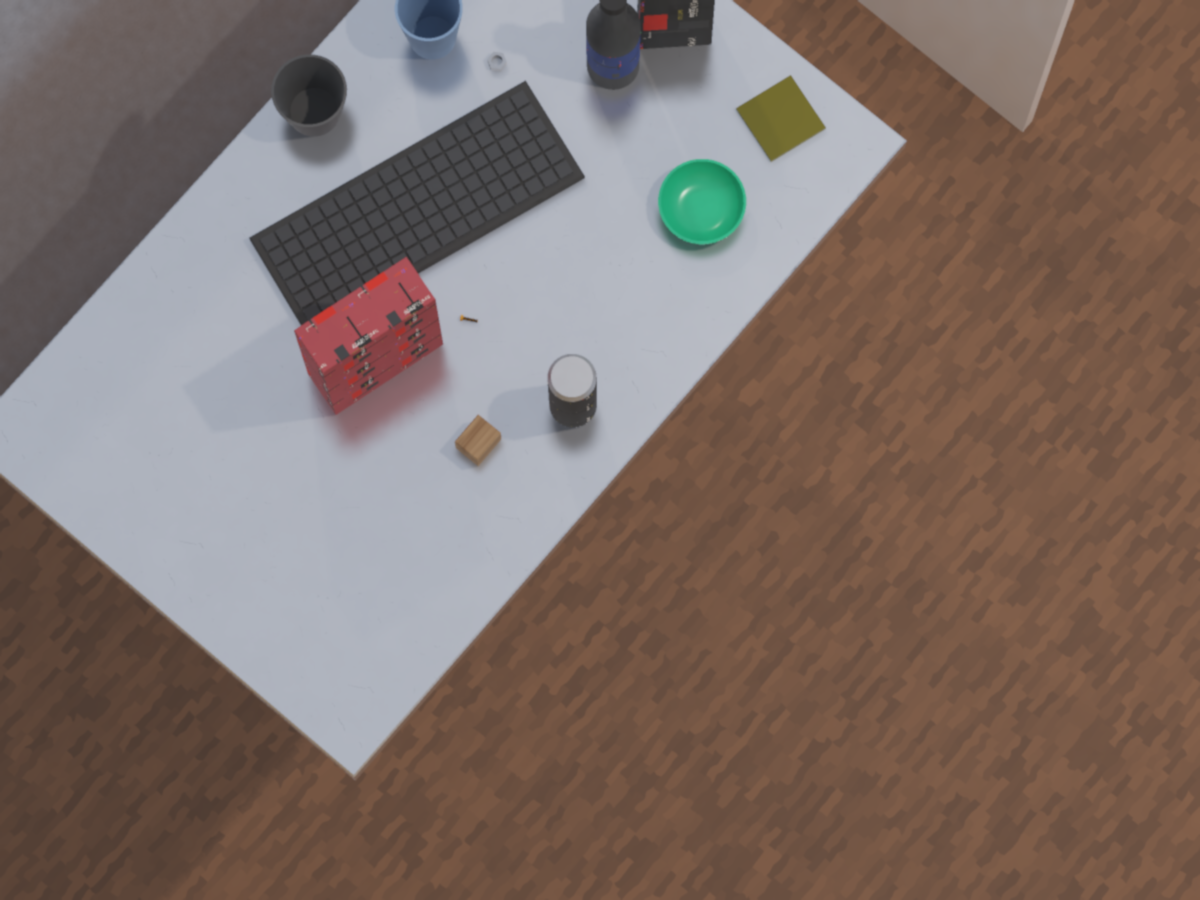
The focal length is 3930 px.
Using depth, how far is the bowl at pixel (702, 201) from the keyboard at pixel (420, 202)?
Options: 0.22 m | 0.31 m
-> 0.31 m
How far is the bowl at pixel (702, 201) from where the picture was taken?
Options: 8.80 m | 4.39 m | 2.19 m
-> 4.39 m
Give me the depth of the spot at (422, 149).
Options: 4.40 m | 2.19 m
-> 4.40 m
